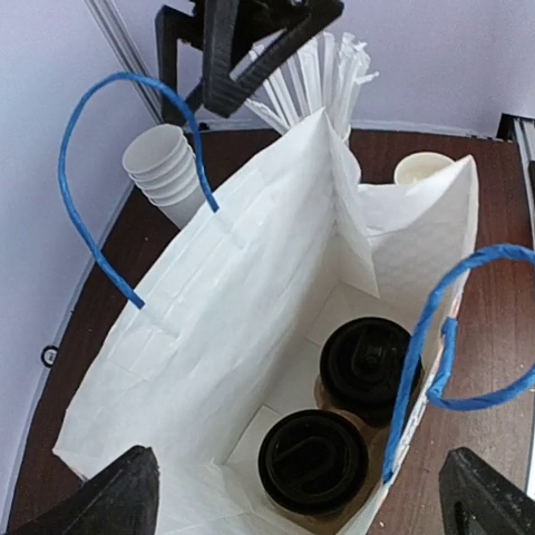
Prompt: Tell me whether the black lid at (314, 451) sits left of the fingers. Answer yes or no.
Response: no

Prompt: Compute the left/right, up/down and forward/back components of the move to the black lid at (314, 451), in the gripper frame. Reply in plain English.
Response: Shift 1.2 cm right, 14.5 cm down and 12.6 cm forward.

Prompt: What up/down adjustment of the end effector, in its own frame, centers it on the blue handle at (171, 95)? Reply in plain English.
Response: Moving 10.4 cm up aligns it.

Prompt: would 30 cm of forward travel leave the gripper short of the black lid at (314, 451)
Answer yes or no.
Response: no

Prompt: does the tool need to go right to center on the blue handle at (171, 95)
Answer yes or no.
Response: no

